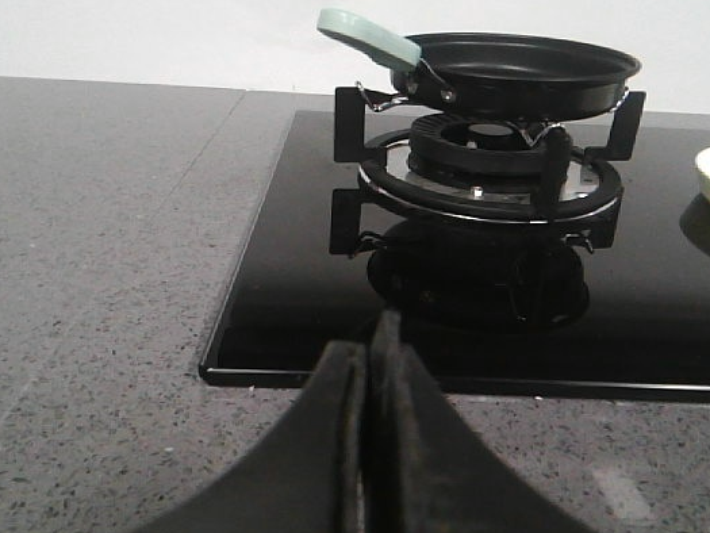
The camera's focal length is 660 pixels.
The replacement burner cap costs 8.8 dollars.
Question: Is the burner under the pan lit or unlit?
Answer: It looks unlit, as no flame is visible.

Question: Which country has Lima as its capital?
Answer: Peru

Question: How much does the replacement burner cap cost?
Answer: It costs 8.8 dollars.

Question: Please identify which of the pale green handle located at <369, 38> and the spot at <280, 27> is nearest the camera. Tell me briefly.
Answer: Looks like the pale green handle located at <369, 38>.

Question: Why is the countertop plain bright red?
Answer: It isn't red; the countertop is a speckled grey.

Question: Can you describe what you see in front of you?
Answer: I see a glossy black gas stove set on a speckled grey countertop, with a dark frying pan resting over a burner, part of a pale object at the right edge, and my blurry dark gripper in the foreground.

